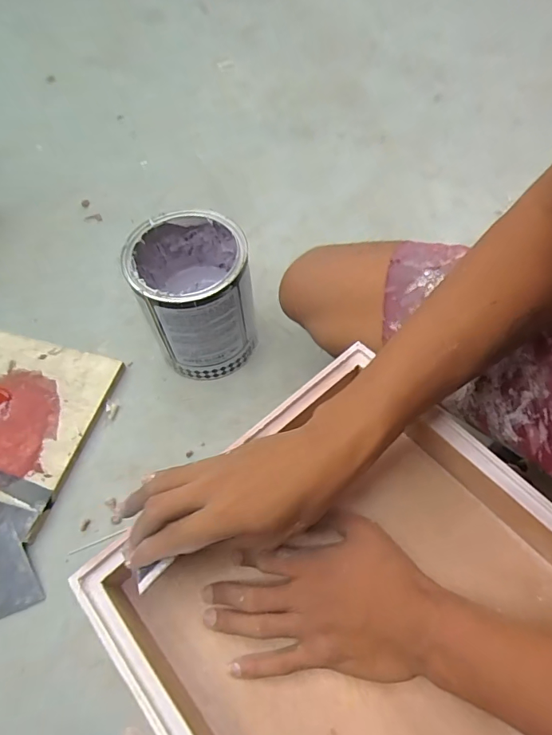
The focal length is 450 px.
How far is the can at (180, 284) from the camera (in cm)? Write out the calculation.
Edge pixels: (188, 209), (189, 378)
Actual size ≈ 25.1 cm
Size in pixels = √((189 - 188)² + (378 - 209)²) = 169 px
Depth = focal length · actual size / size in pixels = 450 · 25.1 / 169 = 66.8 cm
